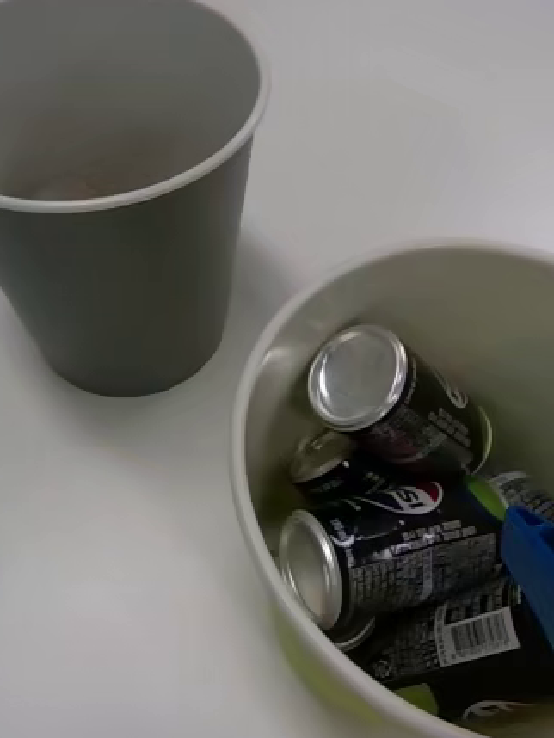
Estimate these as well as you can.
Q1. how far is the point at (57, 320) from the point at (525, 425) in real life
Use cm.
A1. approx. 28.6cm

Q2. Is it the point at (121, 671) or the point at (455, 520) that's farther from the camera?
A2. the point at (121, 671)

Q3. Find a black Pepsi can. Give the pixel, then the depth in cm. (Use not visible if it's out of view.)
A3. (400, 501), 32.1cm

